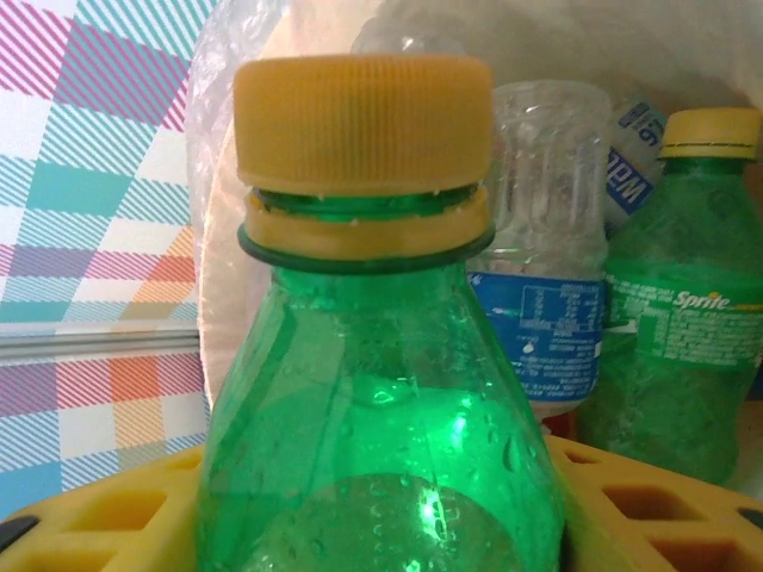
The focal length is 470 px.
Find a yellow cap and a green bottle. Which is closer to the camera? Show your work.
Yellow cap: pixel (721, 131), depth ~ 16.1 cm
Green bottle: pixel (374, 443), depth ~ 6.1 cm
Comparison: 6.1 < 16.1
Answer: green bottle
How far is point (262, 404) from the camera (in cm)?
6.5
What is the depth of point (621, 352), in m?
0.18
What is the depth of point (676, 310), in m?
0.17
